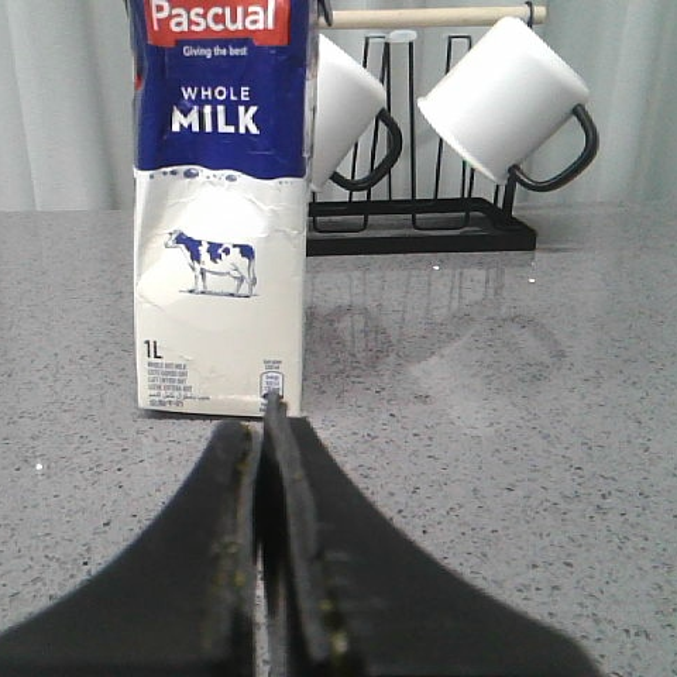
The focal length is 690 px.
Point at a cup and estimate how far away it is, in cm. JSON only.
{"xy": [508, 95], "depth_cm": 47.9}
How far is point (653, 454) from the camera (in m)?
0.284
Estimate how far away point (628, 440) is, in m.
0.294
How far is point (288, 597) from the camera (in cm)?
8.1
